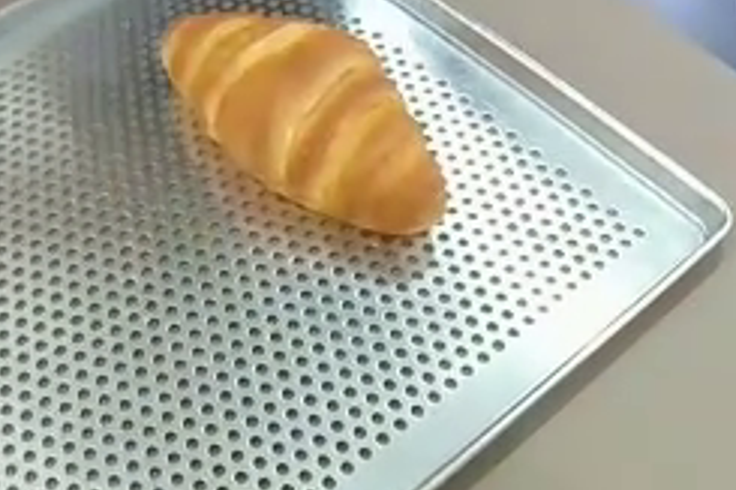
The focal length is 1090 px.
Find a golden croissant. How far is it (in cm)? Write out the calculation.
Position in the image: (292, 97)
Opposite edges: (273, 186), (348, 36)
Apparent span = √((348 − 273)² + (186 − 36)²) = 168 px
Physical span ≈ 6.5 cm
Distance from the camera = focal length × physical span / apparent span = 1090 × 6.5 / 168 = 42.2 cm
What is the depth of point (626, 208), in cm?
42.8
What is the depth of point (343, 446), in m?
0.365
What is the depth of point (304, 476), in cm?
35.8
